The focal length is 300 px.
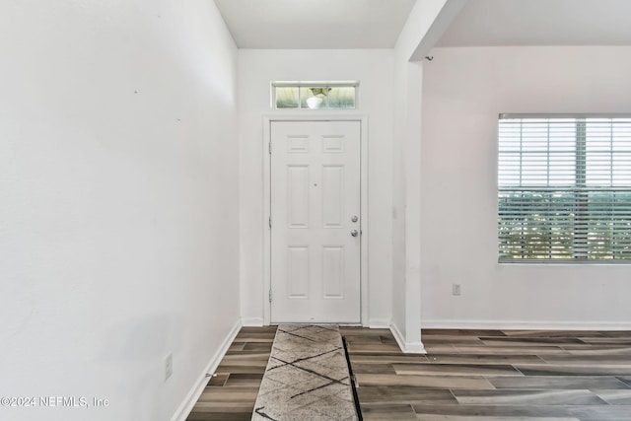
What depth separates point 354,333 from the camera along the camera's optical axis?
2799mm

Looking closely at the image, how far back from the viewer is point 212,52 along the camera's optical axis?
7.22 ft

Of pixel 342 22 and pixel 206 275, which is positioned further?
pixel 342 22

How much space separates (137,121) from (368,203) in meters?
2.12

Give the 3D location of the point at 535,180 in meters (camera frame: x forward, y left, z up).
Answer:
(2.89, -2.11, 0.28)

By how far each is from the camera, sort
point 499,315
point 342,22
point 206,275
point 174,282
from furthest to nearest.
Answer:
point 499,315 → point 342,22 → point 206,275 → point 174,282

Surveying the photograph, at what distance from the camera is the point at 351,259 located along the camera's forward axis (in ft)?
9.79

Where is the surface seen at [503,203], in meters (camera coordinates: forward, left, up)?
(2.92, -1.81, 0.07)

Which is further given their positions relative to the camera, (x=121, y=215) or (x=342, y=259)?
(x=342, y=259)

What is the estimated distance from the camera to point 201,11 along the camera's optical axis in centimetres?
198

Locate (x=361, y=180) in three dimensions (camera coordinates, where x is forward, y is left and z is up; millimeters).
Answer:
(2949, -447, 288)

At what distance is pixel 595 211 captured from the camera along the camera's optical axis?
2.88 m

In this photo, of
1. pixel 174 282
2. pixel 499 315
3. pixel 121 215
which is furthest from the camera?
pixel 499 315

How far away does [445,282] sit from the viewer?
9.61 ft

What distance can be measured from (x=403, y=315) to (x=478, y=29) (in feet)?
8.27

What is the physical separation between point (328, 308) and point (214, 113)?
2.04m

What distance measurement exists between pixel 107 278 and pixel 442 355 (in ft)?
7.78

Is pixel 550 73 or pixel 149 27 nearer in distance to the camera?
pixel 149 27

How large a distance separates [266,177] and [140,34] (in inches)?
69.2

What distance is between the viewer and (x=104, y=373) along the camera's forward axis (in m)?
1.06

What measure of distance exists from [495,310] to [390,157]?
179cm

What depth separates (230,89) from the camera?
267 centimetres

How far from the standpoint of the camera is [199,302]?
1.96 metres
